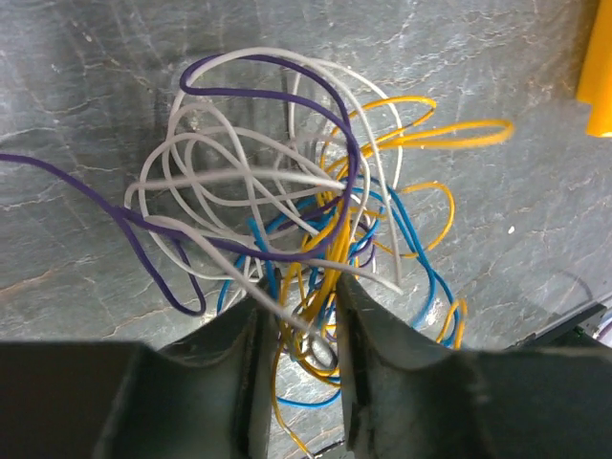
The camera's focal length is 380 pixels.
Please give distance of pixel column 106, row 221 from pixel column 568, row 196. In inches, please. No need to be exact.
13 inches
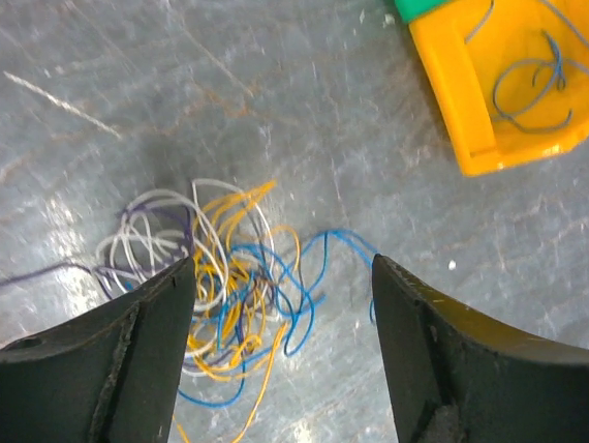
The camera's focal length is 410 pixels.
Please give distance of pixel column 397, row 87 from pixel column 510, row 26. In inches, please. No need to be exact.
5 inches
